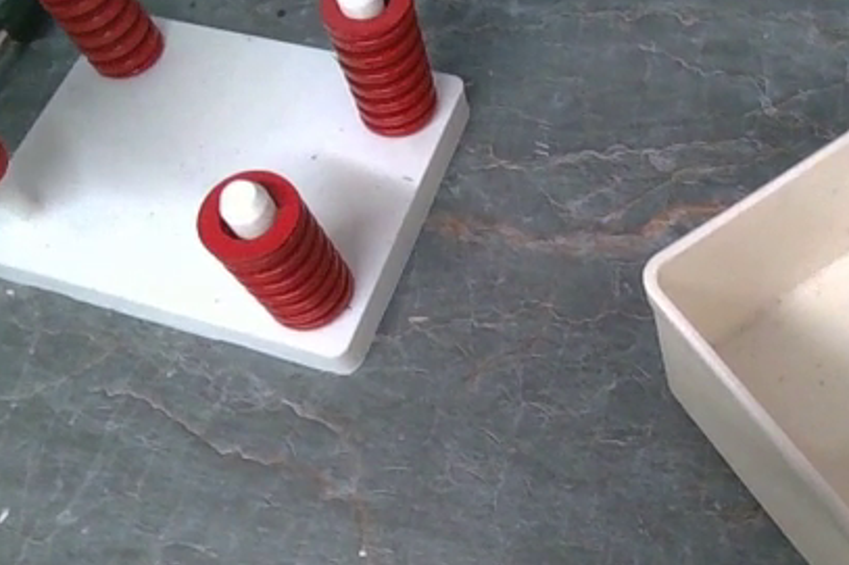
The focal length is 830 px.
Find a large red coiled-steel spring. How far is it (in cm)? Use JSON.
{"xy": [384, 55], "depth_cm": 26.5}
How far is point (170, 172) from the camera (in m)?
0.305
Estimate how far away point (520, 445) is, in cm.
26.9
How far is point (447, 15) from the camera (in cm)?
34.4
